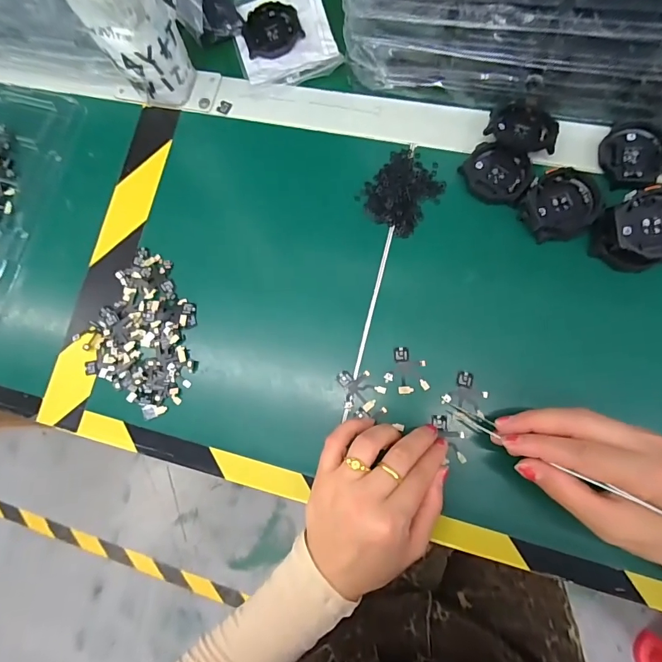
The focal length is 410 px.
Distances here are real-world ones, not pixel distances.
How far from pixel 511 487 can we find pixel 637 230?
0.205m

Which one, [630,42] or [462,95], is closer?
[630,42]

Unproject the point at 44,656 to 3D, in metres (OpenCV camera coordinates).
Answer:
(-0.768, 0.875, 1.040)

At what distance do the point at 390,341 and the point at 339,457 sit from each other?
3.83 inches

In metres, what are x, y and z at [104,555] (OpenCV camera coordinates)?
(-0.608, 0.605, 1.057)

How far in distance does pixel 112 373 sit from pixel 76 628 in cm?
114.7

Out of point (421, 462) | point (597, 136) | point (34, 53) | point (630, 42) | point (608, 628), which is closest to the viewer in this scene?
point (421, 462)

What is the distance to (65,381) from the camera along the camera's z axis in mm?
339

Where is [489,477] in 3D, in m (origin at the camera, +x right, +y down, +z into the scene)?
(0.119, 0.111, 0.303)

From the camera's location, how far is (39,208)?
379 millimetres

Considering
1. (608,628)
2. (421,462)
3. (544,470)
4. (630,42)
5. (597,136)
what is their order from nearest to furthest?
1. (544,470)
2. (421,462)
3. (630,42)
4. (597,136)
5. (608,628)

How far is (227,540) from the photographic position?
103.6cm

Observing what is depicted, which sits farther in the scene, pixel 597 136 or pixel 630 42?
pixel 597 136

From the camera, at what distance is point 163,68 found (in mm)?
350

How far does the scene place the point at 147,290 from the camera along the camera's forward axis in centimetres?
34.7

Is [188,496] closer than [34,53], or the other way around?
[34,53]

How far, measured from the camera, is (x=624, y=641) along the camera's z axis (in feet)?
2.932

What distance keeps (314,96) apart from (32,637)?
1.470 m

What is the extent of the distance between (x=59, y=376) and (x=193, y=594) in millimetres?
928

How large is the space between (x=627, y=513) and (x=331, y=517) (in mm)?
169

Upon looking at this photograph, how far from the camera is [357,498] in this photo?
0.253 m

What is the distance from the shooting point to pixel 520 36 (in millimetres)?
309

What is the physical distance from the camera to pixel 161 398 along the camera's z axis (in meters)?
0.327
